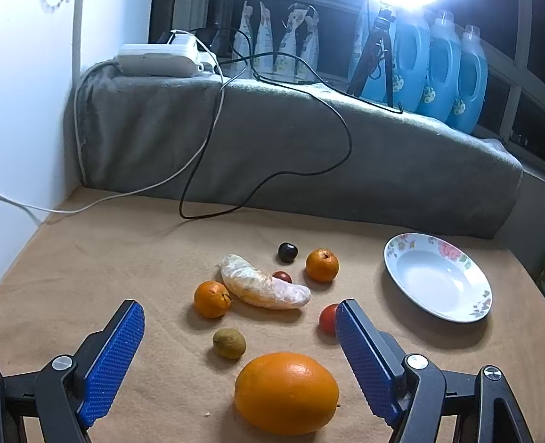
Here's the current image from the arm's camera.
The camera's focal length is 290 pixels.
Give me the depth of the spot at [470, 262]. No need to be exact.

38 cm

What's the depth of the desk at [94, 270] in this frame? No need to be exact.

29 cm

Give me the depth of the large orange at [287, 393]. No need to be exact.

16 cm

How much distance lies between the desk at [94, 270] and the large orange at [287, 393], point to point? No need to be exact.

25 cm

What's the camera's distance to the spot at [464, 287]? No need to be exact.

35 cm

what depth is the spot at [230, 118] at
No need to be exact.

39 cm

